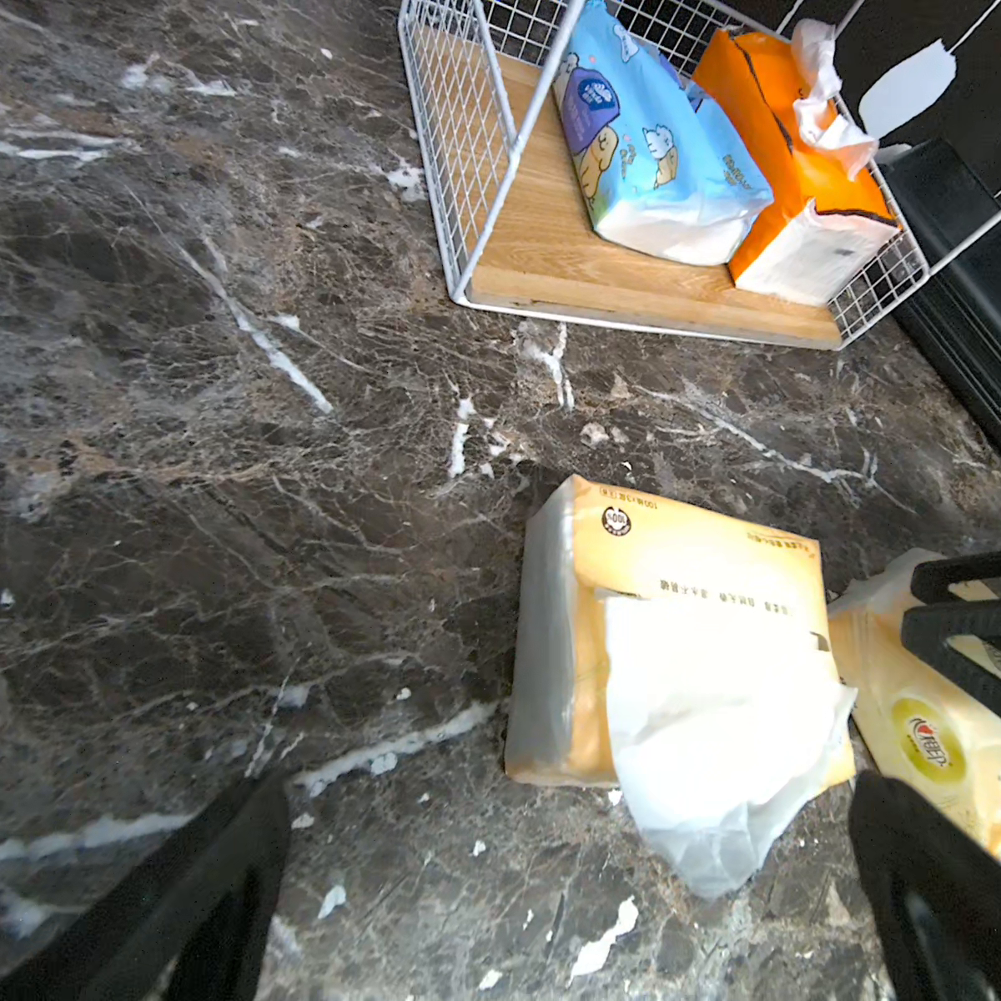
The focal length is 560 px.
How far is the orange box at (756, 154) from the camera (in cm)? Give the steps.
Physical span ≈ 17.2 cm
Edge pixels: (699, 64), (840, 288)
Span in the image = sqrt((840 - 699)^2 + (288 - 64)^2) = 265 px
Distance from the camera = focal length * physical span / span in the image = 560 * 17.2 / 265 = 36.3 cm
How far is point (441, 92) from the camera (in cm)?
30.8
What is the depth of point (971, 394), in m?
0.48
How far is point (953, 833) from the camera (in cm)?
7.7
